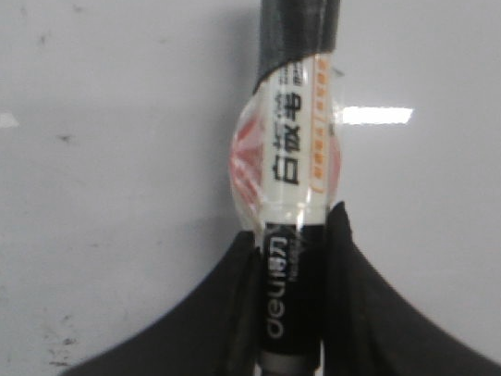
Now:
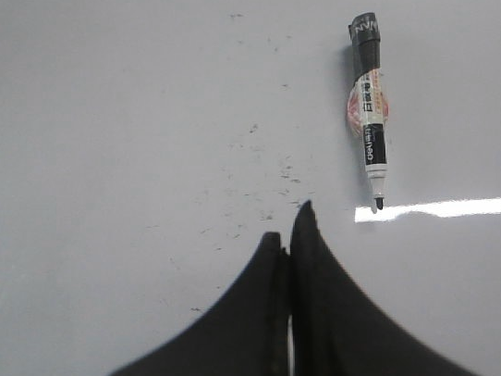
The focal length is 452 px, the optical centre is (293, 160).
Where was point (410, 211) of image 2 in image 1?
out of view
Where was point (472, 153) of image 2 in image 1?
[464, 323]
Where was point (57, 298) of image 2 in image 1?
out of view
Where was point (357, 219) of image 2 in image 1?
out of view
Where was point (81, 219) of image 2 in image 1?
out of view
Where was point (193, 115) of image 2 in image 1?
out of view
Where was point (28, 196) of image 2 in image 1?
out of view
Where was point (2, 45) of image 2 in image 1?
out of view
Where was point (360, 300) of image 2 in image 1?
on the gripper
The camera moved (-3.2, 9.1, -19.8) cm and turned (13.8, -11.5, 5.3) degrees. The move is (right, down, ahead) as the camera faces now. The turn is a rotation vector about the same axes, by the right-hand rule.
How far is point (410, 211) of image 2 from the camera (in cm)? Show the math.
Same point in image 1: out of view, so can't triangulate
Depth by eye: about 32.3 cm
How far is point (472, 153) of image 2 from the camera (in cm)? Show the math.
Same point in image 1: (464, 323)
Lens distortion: small
Without the rotation = (464, 323) rotated by (-13.8, 11.5, -5.3) degrees = (636, 464)
Parallax in y = 464 - 153 = 311 px
Pixels from centre = 464 - 160 = 304 px
Depth = (focal length * move down - pixels from centre * move ahead) / parallax = (452 * 9.1 - 304 * (-19.8)) / 311 = (4113.2 - (-6019.2)) / 311 = 10132.4 / 311 = 32.6 cm
